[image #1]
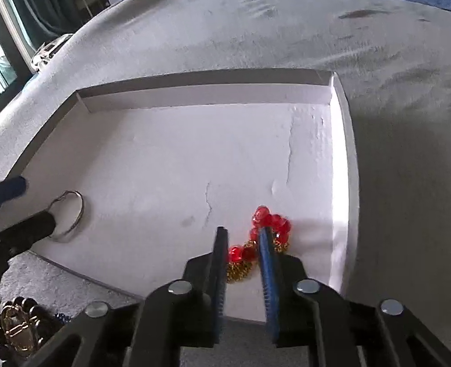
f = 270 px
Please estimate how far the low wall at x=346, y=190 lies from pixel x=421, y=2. 68.9 centimetres
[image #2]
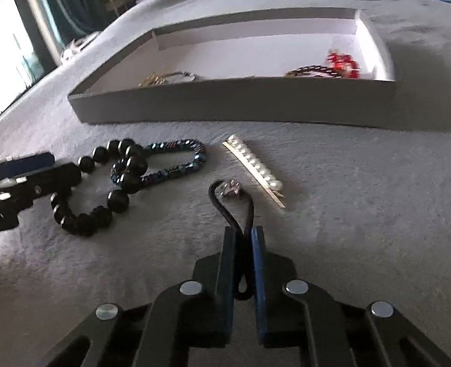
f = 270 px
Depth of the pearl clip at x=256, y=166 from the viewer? 15.9 centimetres
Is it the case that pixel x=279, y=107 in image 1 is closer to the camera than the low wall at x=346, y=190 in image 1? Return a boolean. False
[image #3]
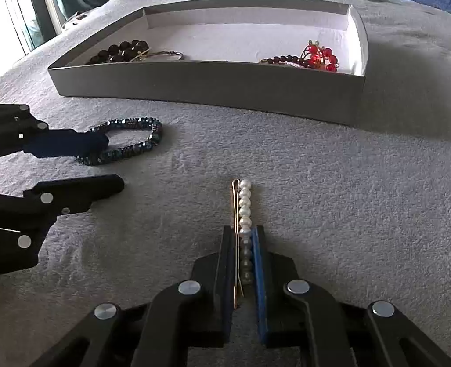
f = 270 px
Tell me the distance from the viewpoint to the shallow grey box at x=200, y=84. 17.6 centimetres
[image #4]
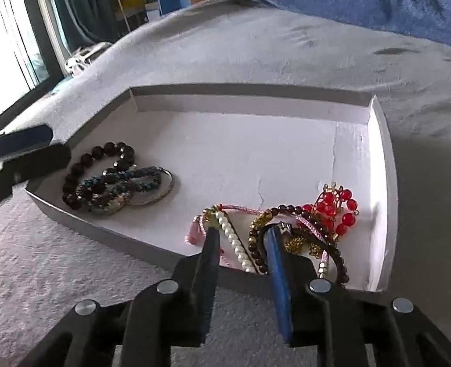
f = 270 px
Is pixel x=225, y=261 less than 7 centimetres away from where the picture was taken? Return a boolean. False
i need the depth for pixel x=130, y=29 182.0 centimetres
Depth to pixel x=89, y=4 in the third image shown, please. 144.6 centimetres
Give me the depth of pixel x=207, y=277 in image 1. 8.8 centimetres
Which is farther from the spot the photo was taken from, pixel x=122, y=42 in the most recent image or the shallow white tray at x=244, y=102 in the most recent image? Pixel x=122, y=42 in the most recent image
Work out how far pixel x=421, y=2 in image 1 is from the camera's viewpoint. 43.2 centimetres
